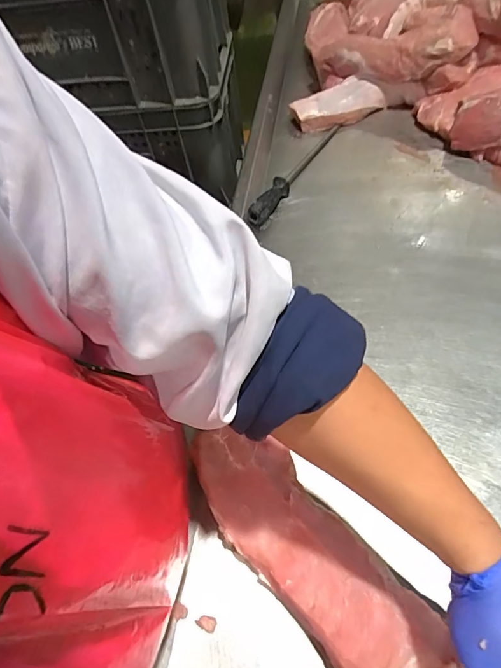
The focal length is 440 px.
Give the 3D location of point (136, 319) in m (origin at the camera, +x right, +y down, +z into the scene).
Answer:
(-0.064, -0.006, 0.257)

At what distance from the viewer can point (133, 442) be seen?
1.047 ft

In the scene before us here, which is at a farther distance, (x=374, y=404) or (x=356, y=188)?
(x=356, y=188)

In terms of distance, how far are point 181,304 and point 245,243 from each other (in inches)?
2.16

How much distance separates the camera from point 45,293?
0.778 ft

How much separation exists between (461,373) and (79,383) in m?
0.541

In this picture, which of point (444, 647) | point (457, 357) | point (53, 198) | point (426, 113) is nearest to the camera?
point (53, 198)

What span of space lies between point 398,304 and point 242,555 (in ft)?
1.474

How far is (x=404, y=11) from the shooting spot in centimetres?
110.7

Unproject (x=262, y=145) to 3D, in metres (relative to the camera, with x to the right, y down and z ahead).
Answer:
(0.035, -0.434, 1.078)

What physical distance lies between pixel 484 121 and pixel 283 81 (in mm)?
603

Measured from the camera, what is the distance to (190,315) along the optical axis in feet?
0.829

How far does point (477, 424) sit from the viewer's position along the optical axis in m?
0.557

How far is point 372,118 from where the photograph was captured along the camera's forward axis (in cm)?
108.1

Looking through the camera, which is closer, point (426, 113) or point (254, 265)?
point (254, 265)

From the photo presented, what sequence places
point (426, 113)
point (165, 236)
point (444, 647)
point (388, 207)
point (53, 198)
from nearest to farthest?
point (53, 198), point (165, 236), point (444, 647), point (388, 207), point (426, 113)

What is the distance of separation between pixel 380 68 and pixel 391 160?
0.244 metres

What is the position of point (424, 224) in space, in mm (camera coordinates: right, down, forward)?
(336, -201, 839)

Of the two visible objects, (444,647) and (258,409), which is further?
(444,647)

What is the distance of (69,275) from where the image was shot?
238mm

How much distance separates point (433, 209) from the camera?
85.7 centimetres

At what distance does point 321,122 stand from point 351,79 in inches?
5.69

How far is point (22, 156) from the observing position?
21.0cm
